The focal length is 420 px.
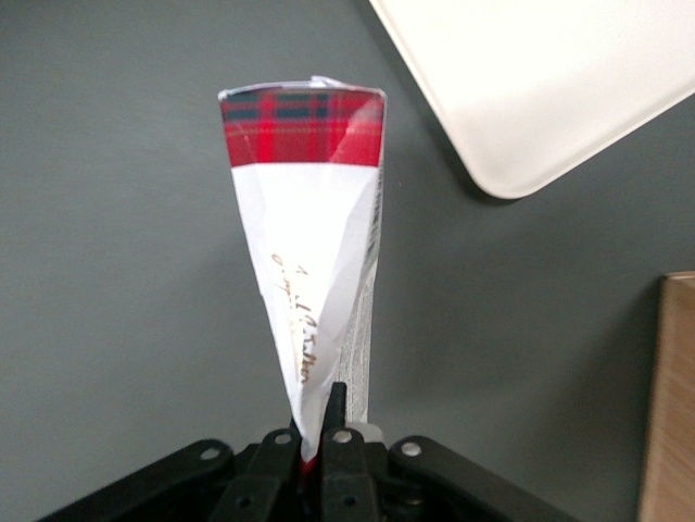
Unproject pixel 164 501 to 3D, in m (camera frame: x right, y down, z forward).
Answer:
(-0.041, 0.052, 0.093)

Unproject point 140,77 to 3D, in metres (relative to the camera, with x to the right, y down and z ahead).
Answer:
(-0.144, -0.130, 0.288)

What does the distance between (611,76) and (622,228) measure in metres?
0.107

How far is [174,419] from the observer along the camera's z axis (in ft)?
1.158

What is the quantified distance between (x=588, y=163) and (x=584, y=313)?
114 mm

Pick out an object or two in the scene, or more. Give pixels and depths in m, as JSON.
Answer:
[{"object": "box", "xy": [310, 250], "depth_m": 0.119}, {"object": "tray", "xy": [542, 87], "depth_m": 0.283}]

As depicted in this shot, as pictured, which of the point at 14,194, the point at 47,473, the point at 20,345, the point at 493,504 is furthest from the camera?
the point at 47,473

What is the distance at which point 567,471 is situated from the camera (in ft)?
1.188

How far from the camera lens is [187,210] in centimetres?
31.0

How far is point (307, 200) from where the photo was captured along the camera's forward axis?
0.118 m

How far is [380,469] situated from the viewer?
4.29 inches

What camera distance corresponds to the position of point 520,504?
8.8cm

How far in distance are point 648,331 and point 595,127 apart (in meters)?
0.165

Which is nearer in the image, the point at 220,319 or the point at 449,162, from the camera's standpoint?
the point at 449,162

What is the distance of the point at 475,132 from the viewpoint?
28.9 centimetres

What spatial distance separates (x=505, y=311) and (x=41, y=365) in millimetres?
375

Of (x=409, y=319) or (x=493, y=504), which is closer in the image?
(x=493, y=504)

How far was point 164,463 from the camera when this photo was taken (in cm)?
10.5
